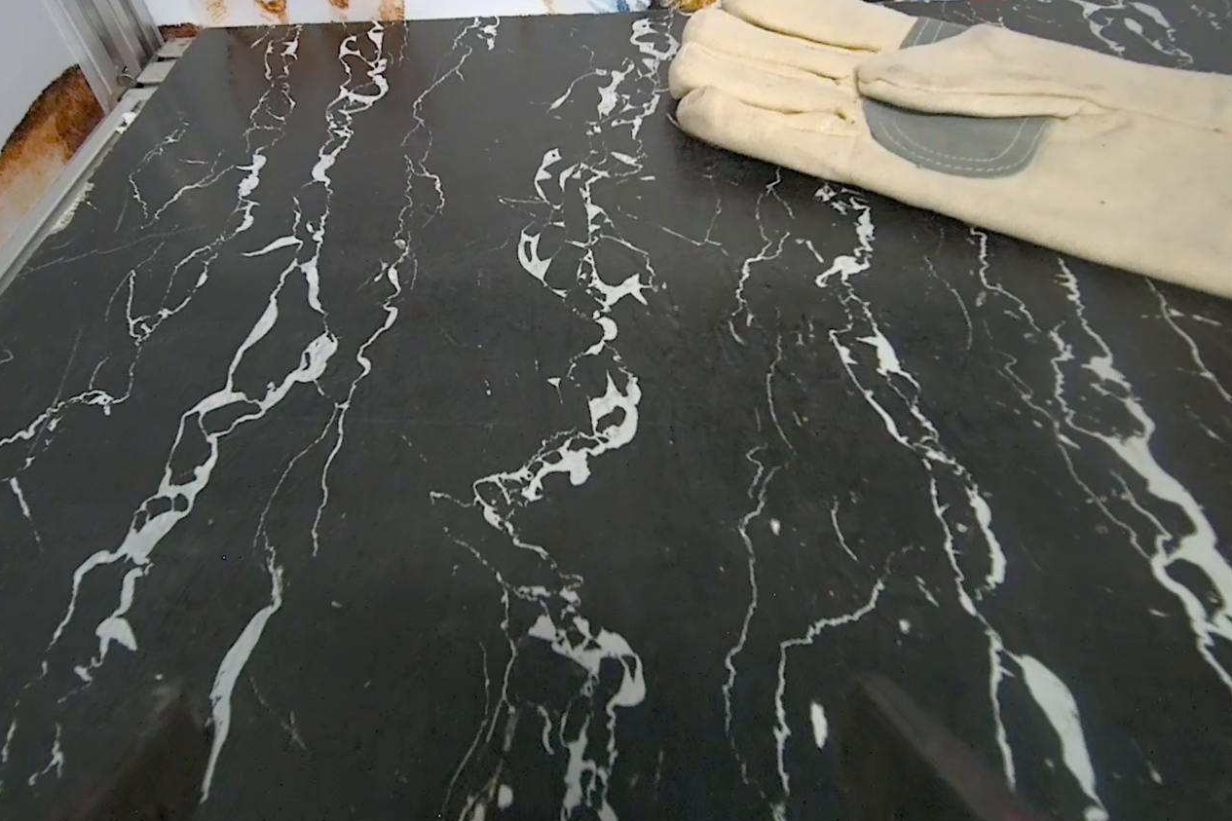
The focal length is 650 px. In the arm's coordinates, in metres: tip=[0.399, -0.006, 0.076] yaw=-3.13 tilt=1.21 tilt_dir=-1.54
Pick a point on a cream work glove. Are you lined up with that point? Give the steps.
Cream work glove: pixel (1138, 166)
Spot straight below the gripper: (546, 805)
Error right in the image ≈ 0.230 m
Error up in the image ≈ 0.187 m
Image right, in the arm's axes = (cos(yaw), sin(yaw)) = (cos(-3.13), sin(-3.13)) = (-1.000, -0.012)
Image up, in the arm's axes = (-sin(yaw), cos(yaw)) = (0.012, -1.000)
Move = error right · image right + error up · image up = 0.230 · (-1.000, -0.012) + 0.187 · (0.012, -1.000) = (-0.228, -0.190) m
Goal = tip + move = (0.399, -0.006) + (-0.228, -0.190) = (0.171, -0.196) m
Distance to move = √((-0.228)² + (-0.190)²) = 0.297 m
Lined up (within 0.02 m)? 0.297 ≥ 0.02, so no
